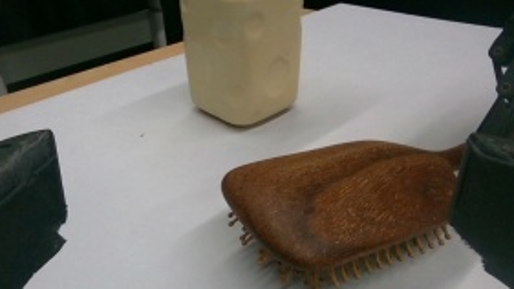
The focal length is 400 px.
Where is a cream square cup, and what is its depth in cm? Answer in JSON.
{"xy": [244, 42], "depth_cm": 29.5}
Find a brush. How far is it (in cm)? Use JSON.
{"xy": [342, 198], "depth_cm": 20.4}
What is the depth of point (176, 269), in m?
0.221
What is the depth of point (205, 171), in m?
0.299
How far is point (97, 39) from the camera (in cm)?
169.8
